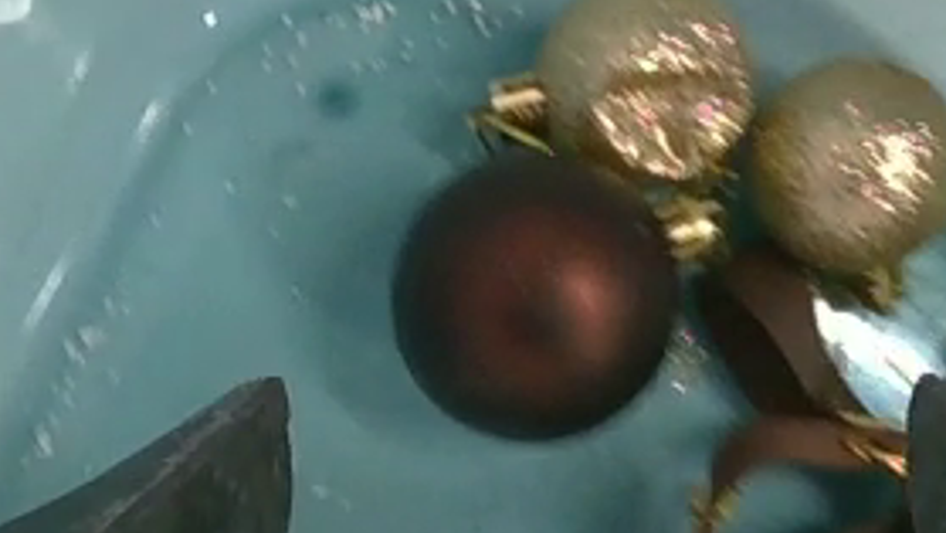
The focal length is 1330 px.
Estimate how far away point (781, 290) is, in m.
0.235
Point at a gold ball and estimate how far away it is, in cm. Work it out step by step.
Position in the image: (856, 164)
Edges: (857, 59), (857, 273)
Apparent size = 273 − 59 = 214 px
Real size ≈ 3.7 cm
Distance = focal length × real size / apparent size = 1330 × 3.7 / 214 = 23.0 cm
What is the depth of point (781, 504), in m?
0.235
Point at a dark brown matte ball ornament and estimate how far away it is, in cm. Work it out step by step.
Position in the image: (540, 273)
Edges: (400, 253), (667, 342)
Apparent size = √((667 − 400)² + (342 − 253)²) = 281 px
Real size ≈ 4.5 cm
Distance = focal length × real size / apparent size = 1330 × 4.5 / 281 = 21.3 cm
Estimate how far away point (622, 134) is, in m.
0.221
